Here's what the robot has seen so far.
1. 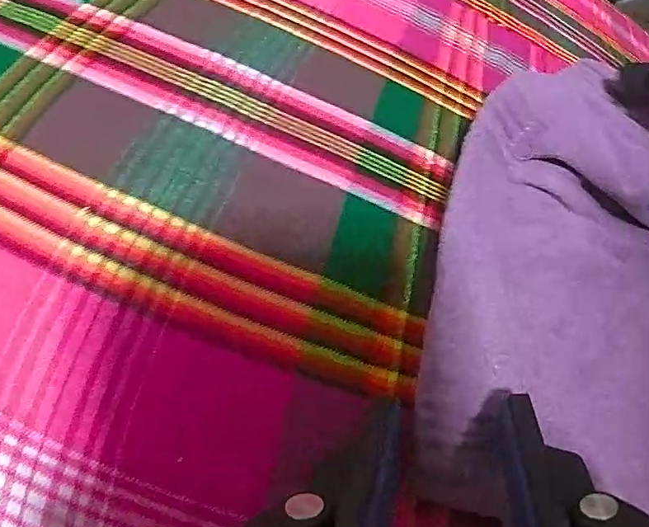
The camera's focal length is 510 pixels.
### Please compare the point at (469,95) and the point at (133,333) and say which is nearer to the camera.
the point at (133,333)

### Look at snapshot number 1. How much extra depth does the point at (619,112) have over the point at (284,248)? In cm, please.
~7.4 cm

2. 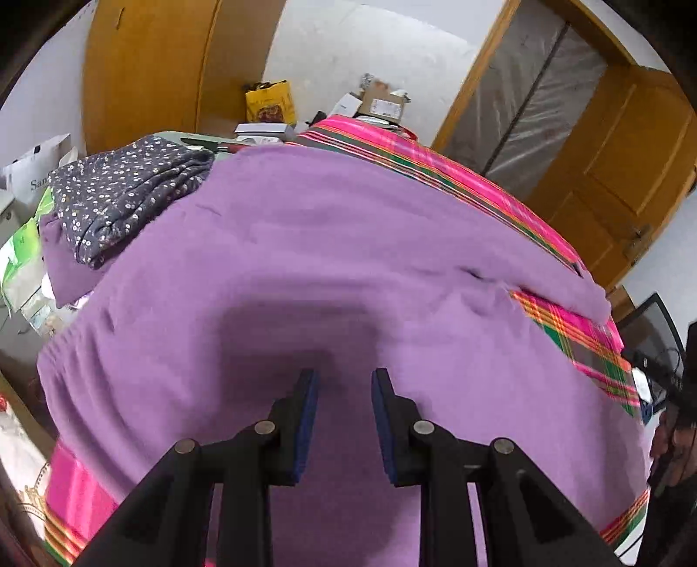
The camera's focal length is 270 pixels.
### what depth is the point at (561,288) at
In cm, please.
~27.2 cm

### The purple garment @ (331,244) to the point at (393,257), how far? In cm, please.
~4.9 cm

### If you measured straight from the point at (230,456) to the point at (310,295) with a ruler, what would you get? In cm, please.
~10.8 cm

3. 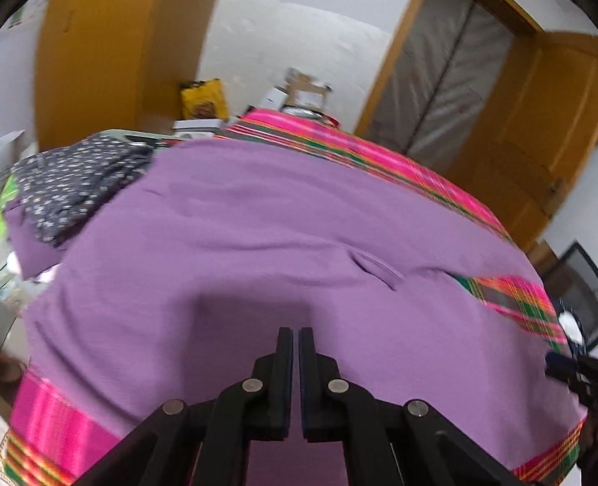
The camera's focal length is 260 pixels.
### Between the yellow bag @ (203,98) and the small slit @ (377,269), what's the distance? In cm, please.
~130.6 cm

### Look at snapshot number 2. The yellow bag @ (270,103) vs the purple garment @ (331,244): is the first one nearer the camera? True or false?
false

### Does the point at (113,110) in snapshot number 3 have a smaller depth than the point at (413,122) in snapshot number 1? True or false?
false

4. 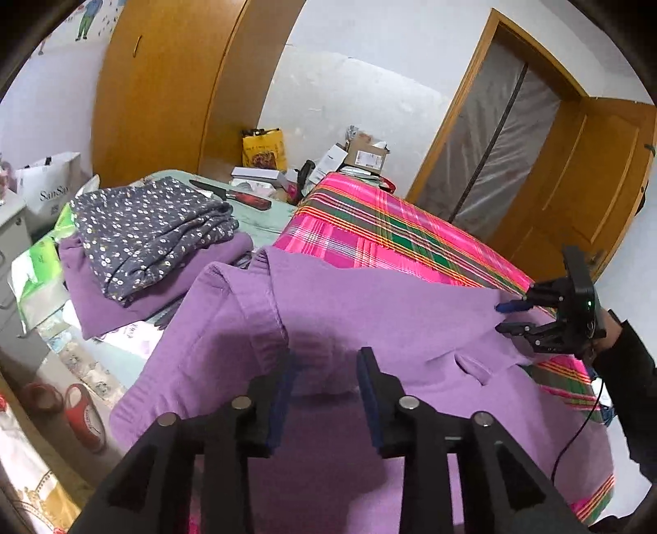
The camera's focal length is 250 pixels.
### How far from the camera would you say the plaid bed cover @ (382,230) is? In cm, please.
~39.4 cm

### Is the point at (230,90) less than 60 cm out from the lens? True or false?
false

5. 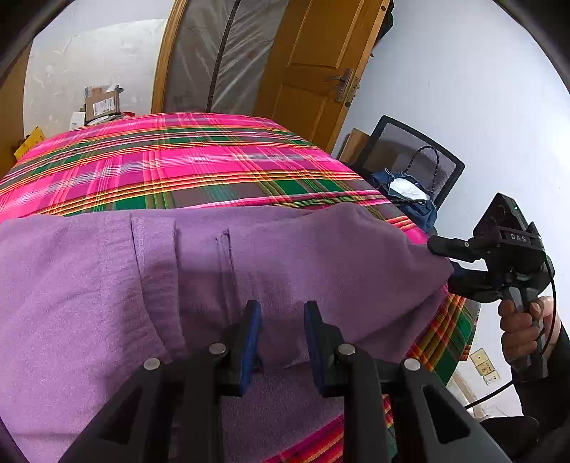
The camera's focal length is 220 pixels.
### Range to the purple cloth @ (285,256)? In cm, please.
~15.8 cm

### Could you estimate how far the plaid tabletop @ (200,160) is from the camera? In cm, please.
~27.8 cm

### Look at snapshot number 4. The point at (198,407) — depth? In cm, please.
~11.5 cm

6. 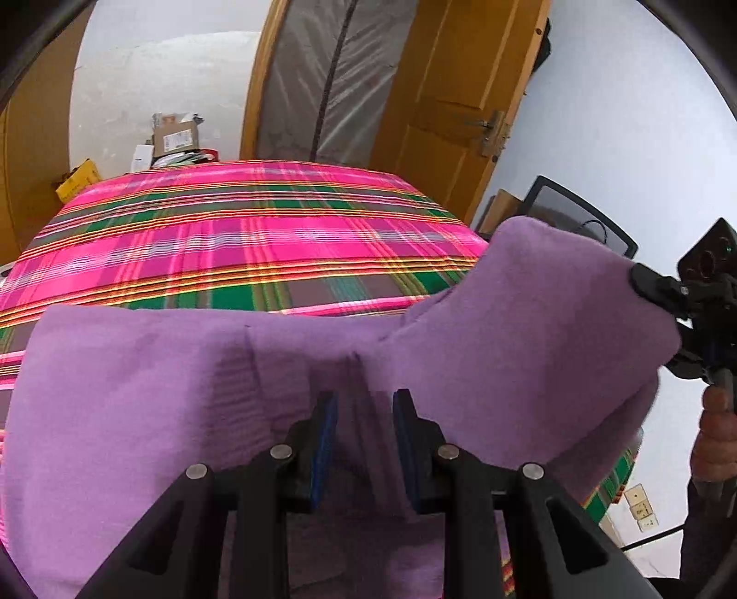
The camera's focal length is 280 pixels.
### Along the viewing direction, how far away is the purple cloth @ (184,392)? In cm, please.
~11.7 cm

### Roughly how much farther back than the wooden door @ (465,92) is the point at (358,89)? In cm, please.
~47.8 cm

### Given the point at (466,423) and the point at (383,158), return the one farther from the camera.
the point at (383,158)

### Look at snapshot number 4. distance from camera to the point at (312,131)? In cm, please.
~119.0 cm

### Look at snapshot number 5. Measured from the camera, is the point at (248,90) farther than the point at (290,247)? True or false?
true

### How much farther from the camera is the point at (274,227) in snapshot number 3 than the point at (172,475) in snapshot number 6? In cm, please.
13.1 cm

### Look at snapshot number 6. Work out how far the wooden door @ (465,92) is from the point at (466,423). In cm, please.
~120.3 cm

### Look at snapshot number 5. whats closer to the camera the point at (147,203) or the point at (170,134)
the point at (147,203)

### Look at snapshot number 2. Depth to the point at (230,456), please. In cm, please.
~6.2 cm

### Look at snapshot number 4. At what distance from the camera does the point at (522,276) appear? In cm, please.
~59.2 cm

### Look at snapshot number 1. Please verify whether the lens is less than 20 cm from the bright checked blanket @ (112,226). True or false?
true

